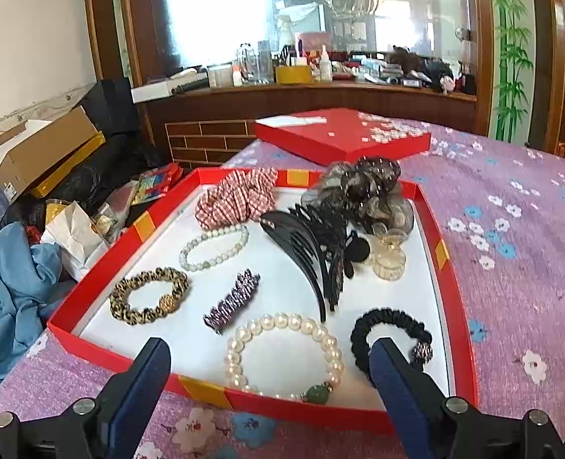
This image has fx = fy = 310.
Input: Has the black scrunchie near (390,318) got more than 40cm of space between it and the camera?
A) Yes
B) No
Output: B) No
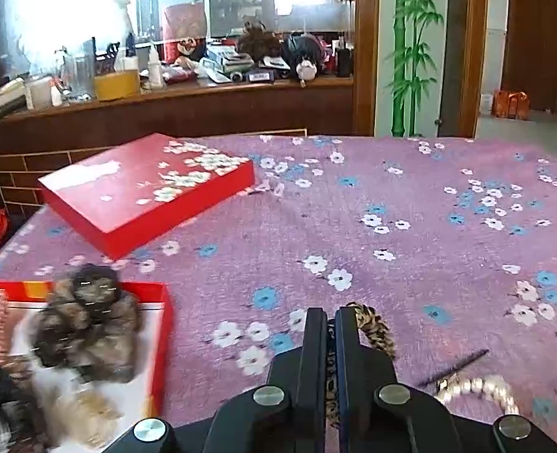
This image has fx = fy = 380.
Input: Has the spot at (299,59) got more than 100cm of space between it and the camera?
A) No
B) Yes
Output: A) No
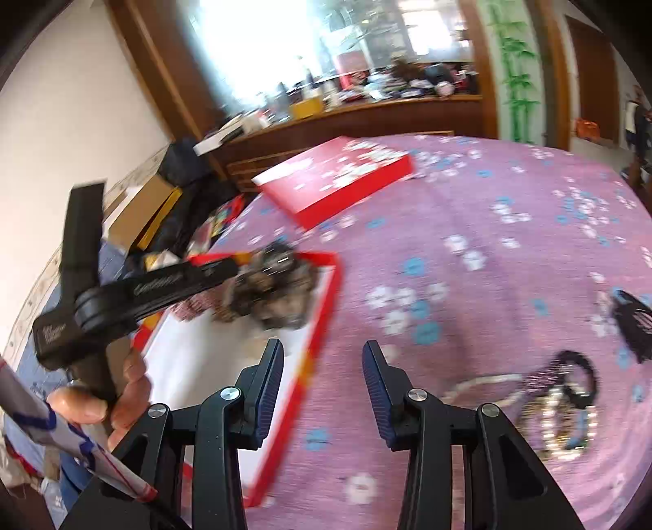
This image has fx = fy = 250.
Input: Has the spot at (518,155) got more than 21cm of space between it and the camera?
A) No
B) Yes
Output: B) Yes
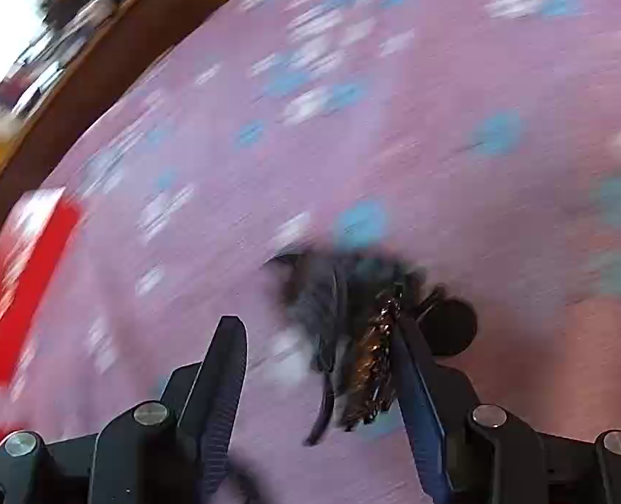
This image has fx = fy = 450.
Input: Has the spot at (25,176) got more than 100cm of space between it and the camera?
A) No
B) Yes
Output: A) No
